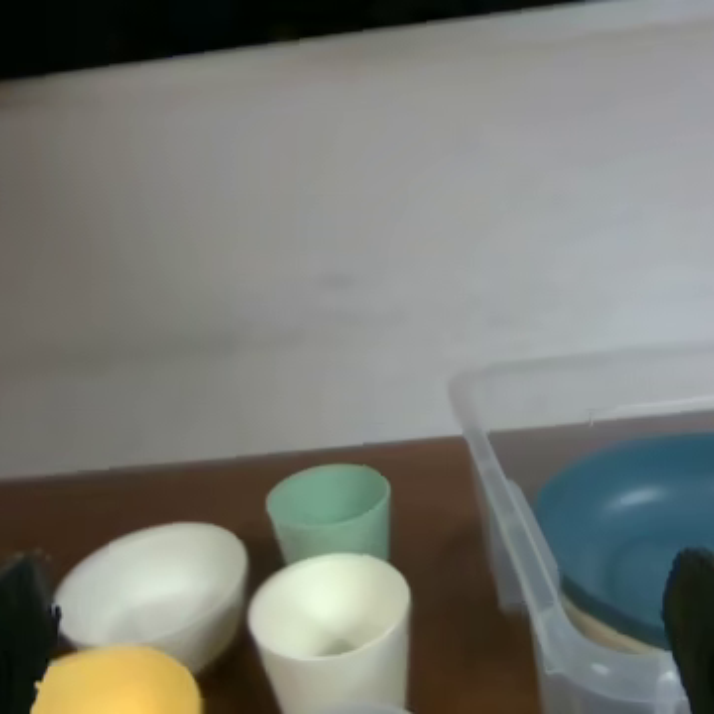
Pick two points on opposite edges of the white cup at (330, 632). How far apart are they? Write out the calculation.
Actual size ≈ 7.4 cm
Edges: (250, 632), (409, 632)
Size in the image = 409 - 250 = 159 px
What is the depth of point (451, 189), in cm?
59.5
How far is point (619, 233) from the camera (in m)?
0.603
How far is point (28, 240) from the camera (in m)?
0.617
